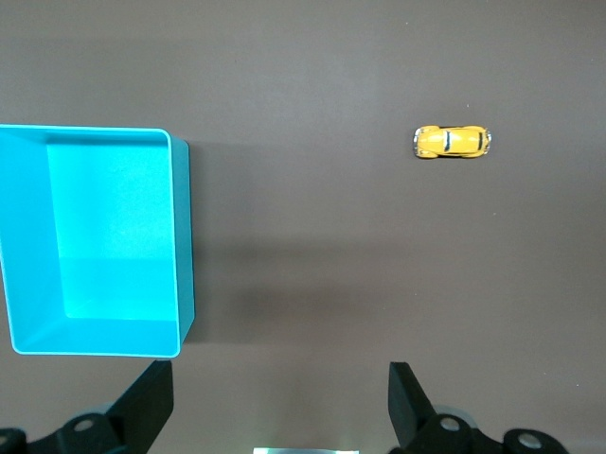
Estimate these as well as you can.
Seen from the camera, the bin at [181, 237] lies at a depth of 523 mm.
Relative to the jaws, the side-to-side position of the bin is 168 mm left.
